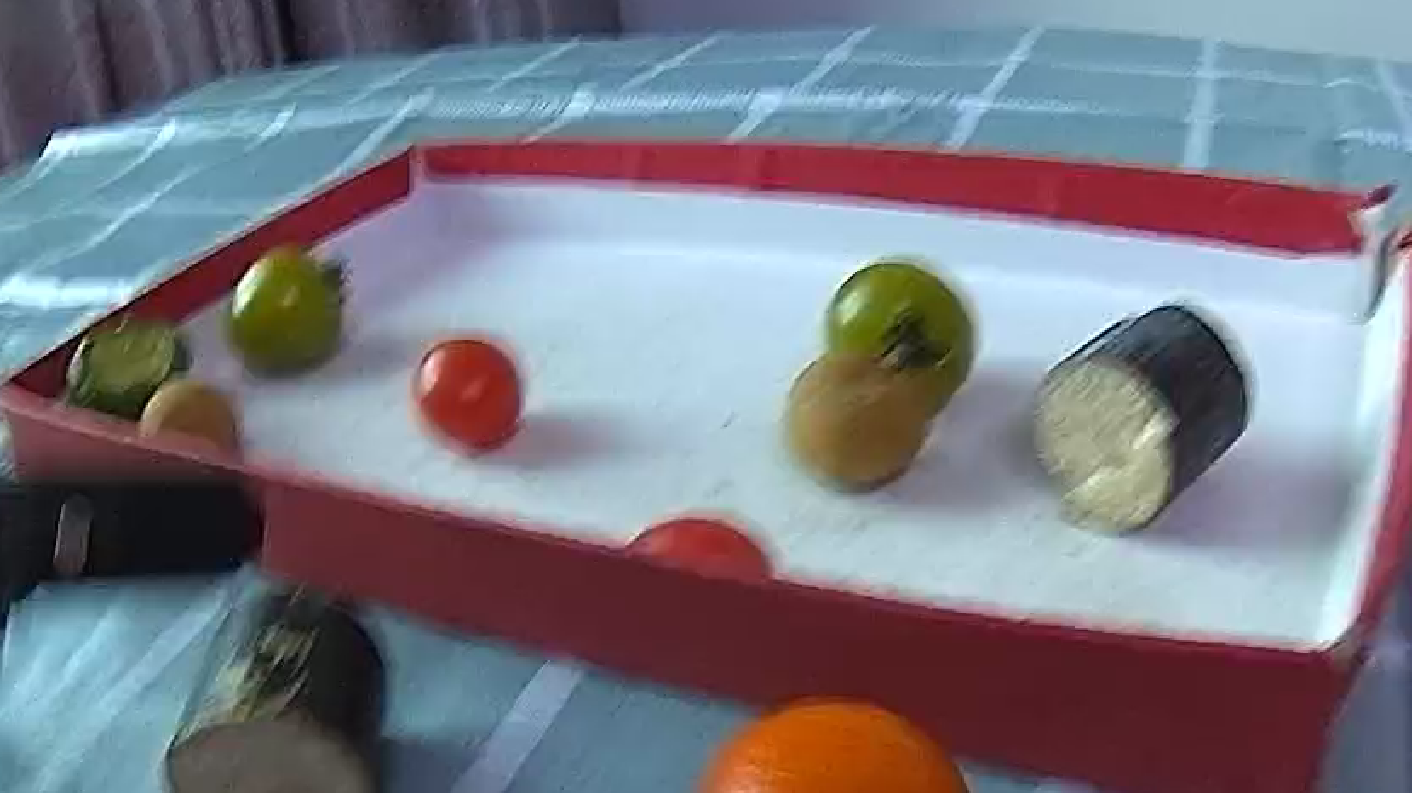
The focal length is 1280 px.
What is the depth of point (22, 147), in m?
0.888
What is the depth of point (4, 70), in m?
0.849
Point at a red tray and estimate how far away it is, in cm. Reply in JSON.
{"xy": [658, 286], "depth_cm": 35.6}
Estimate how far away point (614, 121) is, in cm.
51.4
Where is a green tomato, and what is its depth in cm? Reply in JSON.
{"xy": [905, 317], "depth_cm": 26.8}
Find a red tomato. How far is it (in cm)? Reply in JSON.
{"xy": [469, 387], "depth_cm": 27.6}
